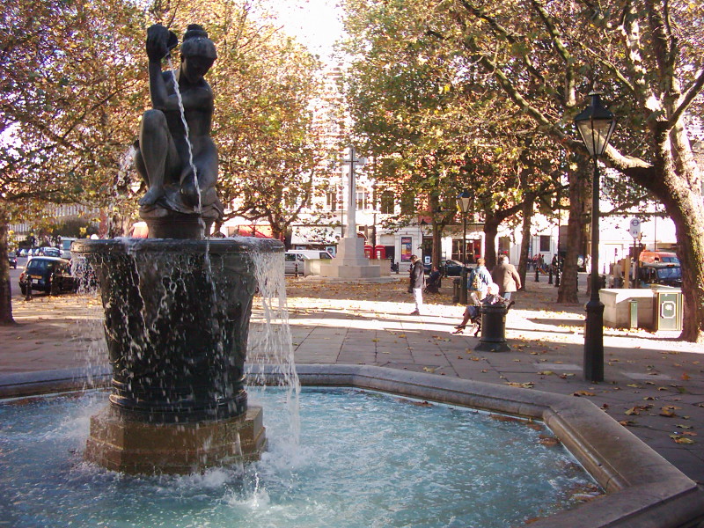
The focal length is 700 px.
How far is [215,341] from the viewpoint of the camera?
555cm

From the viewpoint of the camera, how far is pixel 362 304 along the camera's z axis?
23.0m

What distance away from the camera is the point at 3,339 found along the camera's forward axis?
13672 millimetres

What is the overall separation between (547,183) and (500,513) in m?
23.1

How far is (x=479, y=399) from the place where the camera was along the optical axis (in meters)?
7.50

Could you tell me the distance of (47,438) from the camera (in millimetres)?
6285

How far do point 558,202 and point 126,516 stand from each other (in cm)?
2701

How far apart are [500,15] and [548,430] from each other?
10917 millimetres

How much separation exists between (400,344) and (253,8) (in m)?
16.5

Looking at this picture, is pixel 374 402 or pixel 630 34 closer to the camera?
pixel 374 402

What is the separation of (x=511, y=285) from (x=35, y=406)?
1128 centimetres

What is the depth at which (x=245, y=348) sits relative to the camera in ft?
19.3

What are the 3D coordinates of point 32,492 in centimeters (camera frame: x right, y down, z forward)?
(-224, 160, 492)

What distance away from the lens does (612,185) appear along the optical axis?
2978 centimetres

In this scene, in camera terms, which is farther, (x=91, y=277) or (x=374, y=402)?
(x=374, y=402)

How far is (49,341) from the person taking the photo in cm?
1329

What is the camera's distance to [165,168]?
224 inches

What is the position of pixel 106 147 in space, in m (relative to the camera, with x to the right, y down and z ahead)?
(-5.90, -2.80, 16.84)

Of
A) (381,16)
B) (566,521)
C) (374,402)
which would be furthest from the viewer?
(381,16)

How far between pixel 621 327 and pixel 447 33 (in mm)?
8141

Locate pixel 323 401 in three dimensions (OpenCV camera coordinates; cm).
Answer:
(-33, 157, 800)

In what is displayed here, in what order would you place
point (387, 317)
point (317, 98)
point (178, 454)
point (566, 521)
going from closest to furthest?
point (566, 521), point (178, 454), point (387, 317), point (317, 98)

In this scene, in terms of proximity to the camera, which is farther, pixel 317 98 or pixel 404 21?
pixel 317 98
